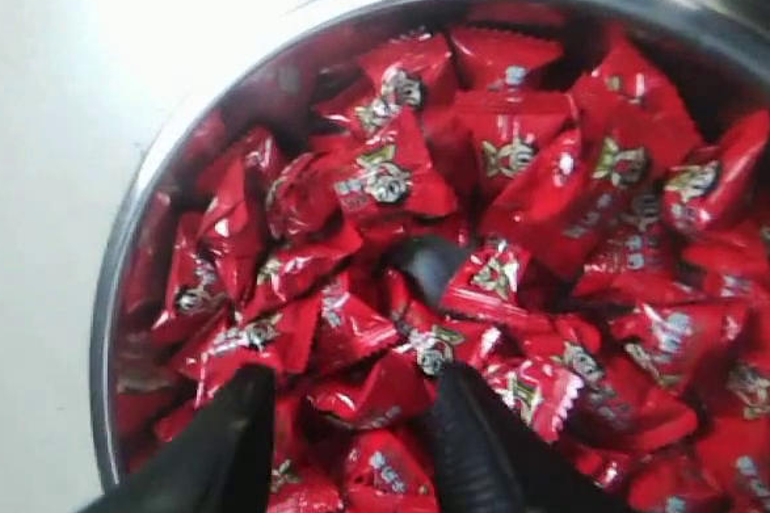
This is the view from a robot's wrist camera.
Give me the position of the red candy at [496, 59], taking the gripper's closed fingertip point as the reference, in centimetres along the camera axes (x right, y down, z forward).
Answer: (3.7, -7.9, 5.2)
